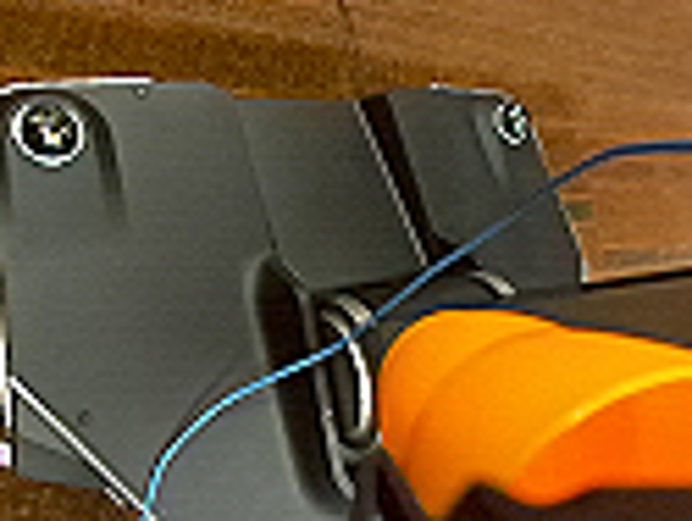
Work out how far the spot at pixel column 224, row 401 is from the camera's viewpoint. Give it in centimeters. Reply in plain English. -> The spot at pixel column 224, row 401 is at a depth of 39.1 centimeters.
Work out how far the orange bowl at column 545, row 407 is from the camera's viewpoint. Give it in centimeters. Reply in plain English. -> The orange bowl at column 545, row 407 is at a depth of 16.6 centimeters.
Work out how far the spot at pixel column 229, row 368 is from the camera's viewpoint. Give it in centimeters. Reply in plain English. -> The spot at pixel column 229, row 368 is at a depth of 40.6 centimeters.
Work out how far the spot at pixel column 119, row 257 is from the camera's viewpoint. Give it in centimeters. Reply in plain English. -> The spot at pixel column 119, row 257 is at a depth of 40.3 centimeters.
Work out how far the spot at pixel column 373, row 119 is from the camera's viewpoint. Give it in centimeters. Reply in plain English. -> The spot at pixel column 373, row 119 is at a depth of 61.5 centimeters.
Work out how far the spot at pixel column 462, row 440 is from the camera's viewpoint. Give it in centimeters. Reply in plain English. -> The spot at pixel column 462, row 440 is at a depth of 18.1 centimeters.
